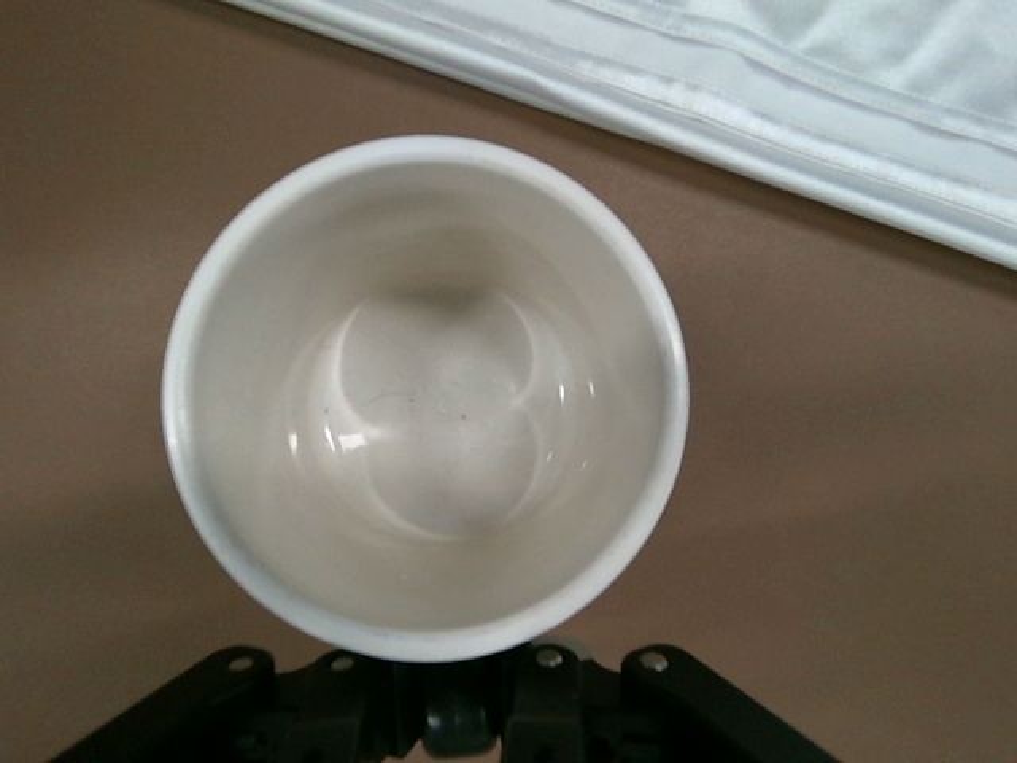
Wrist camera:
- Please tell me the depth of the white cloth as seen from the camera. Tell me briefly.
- About 22.3 cm.
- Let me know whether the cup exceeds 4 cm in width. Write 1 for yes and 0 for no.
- 1
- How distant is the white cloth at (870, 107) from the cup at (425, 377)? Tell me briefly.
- Best guess: 19.2 cm.
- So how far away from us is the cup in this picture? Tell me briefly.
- Estimated at 16.5 cm.
